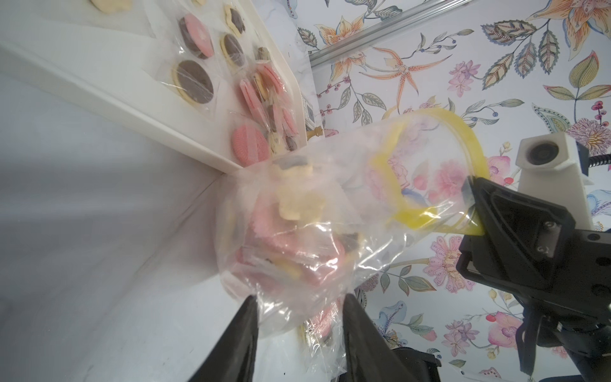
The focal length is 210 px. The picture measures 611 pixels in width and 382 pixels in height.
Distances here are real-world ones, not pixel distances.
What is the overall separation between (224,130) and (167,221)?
0.09 m

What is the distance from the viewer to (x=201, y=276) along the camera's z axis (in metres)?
0.15

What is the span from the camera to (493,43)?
0.59 metres

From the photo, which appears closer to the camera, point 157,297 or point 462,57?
point 157,297

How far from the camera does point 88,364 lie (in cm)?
9.0

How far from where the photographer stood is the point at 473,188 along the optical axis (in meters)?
0.16

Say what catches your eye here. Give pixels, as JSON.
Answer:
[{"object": "ziploc bag", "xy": [298, 238]}]

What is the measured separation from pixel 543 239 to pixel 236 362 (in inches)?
8.81

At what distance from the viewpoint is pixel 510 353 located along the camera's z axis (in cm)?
57.2

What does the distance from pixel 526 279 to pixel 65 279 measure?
26.3cm

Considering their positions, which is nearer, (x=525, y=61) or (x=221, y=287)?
(x=221, y=287)

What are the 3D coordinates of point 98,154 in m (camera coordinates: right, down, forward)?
(-0.101, -0.015, 0.106)

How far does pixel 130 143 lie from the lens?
0.12 meters

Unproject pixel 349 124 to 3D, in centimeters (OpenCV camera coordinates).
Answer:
(15.9, -19.6, 72.5)

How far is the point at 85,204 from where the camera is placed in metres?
0.10

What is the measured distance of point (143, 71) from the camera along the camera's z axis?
13.1 cm

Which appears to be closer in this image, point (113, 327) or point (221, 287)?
point (113, 327)

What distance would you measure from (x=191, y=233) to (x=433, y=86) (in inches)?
29.44
